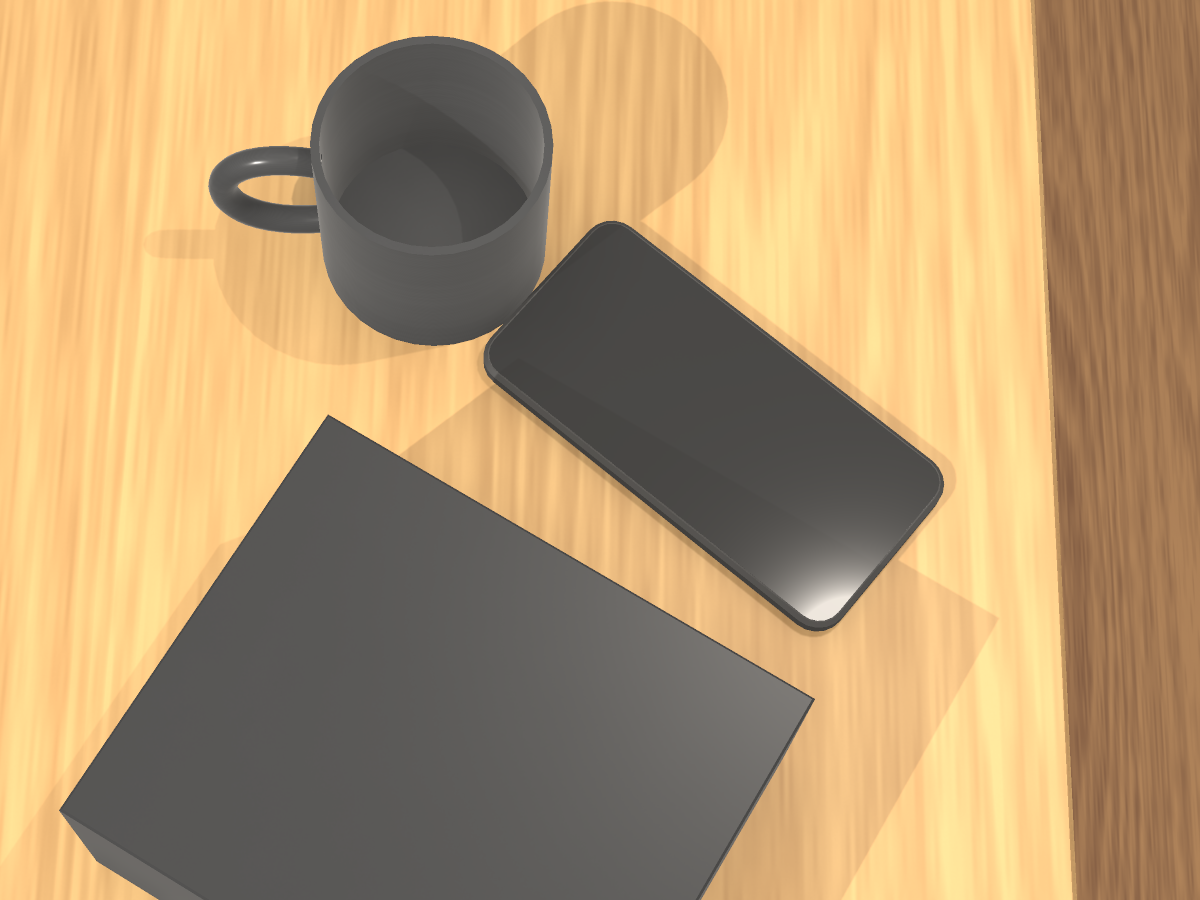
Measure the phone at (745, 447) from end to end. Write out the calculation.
Actual span ~ 15.9 cm
Endpoints: (540, 283), (888, 562)
Span in pixels = sqrt((888 - 540)**2 + (562 - 283)**2) = 446 px
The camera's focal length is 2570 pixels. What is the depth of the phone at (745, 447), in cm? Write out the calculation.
Depth = focal length * actual span / span in pixels = 2570 * 15.9 / 446 = 91.6 cm
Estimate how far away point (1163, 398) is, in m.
1.920
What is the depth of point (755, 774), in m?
0.782
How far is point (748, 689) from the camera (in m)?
0.791
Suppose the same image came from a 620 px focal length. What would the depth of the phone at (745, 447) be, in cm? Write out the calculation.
Depth = focal length * actual span / span in pixels = 620 * 15.9 / 446 = 22.1 cm
